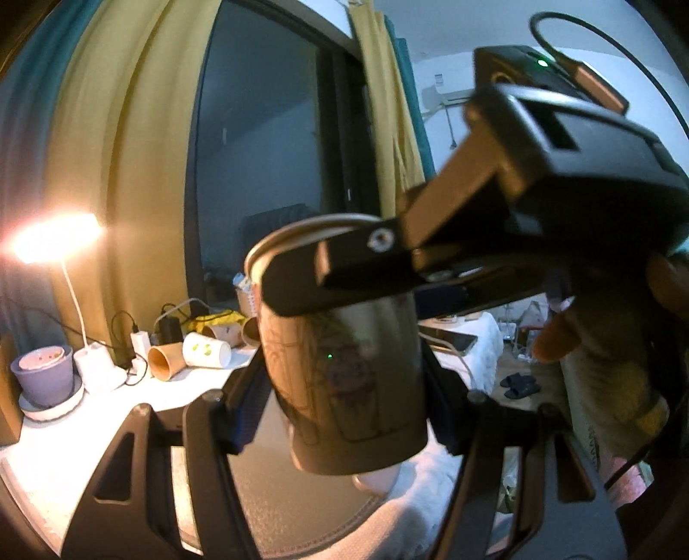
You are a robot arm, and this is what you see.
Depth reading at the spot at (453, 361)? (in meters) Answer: 0.405 m.
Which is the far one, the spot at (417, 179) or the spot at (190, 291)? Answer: The spot at (417, 179).
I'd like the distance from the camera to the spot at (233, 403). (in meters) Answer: 0.070 m.
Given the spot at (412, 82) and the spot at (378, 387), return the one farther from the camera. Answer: The spot at (412, 82).
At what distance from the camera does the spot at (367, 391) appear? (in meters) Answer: 0.071 m.
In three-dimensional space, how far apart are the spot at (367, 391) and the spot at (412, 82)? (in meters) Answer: 1.751 m.
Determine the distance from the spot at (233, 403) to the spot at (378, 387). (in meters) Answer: 0.044 m.
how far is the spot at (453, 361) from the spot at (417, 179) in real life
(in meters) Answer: 1.055 m.
